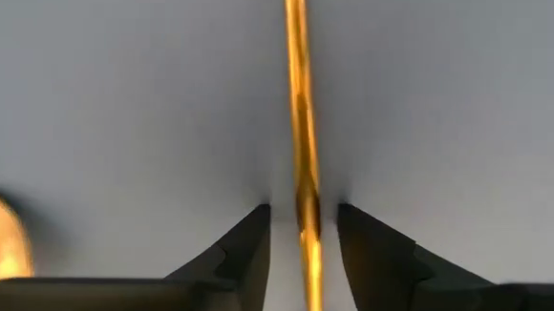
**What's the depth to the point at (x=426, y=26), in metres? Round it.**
Its depth is about 0.08 metres.

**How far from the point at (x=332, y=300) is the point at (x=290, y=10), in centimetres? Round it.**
Roughly 11 centimetres.

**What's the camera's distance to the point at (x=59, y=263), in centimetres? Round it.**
That's 13 centimetres.

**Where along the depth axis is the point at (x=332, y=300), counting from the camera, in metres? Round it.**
Its depth is about 0.13 metres.

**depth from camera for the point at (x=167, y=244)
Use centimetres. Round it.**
That's 12 centimetres.

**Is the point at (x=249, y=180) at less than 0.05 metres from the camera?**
No.

